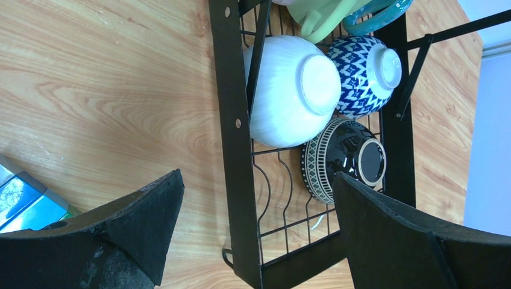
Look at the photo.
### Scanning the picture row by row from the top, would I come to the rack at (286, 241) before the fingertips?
No

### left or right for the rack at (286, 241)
Right

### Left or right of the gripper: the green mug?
Right

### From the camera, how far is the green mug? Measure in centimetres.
27.5 cm

